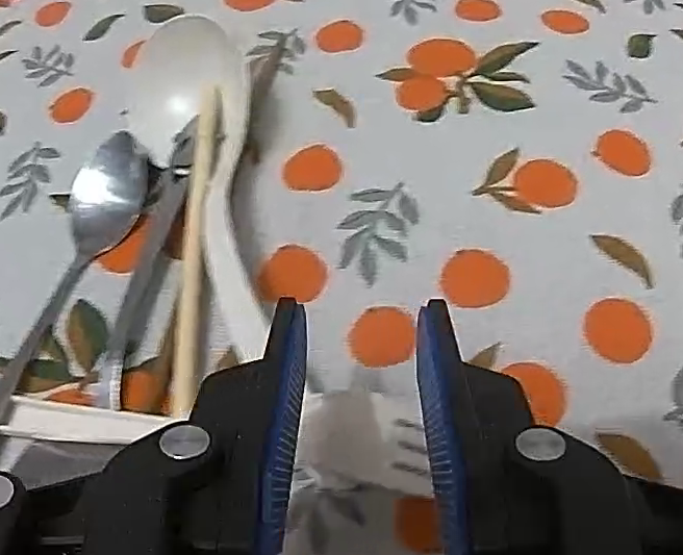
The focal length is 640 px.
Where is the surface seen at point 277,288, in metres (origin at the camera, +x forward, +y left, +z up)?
(0.194, 0.019, -0.004)

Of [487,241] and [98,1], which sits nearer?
[487,241]

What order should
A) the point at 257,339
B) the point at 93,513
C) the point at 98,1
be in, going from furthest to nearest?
1. the point at 98,1
2. the point at 257,339
3. the point at 93,513

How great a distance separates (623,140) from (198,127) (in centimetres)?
15.2

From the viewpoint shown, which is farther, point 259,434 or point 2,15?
point 2,15

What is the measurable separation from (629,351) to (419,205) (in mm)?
81

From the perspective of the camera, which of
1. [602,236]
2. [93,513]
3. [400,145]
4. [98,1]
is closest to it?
[93,513]

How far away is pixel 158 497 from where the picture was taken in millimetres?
75

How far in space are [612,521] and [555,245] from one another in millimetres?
133

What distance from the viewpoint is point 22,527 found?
69mm

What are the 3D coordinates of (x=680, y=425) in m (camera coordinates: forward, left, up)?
(0.156, -0.092, -0.044)

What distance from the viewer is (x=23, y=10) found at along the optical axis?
0.30 meters

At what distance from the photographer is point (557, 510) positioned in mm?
73

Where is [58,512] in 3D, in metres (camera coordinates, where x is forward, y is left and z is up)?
(0.077, 0.037, -0.033)

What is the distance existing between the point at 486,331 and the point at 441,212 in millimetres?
44

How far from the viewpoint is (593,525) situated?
68 millimetres

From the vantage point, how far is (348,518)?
0.512 ft

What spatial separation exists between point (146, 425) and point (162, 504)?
0.324 ft

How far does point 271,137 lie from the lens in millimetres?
228

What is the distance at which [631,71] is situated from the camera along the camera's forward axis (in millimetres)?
229

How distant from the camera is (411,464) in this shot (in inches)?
6.24

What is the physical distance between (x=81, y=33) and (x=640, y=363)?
0.28 metres

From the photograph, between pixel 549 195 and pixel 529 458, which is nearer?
pixel 529 458
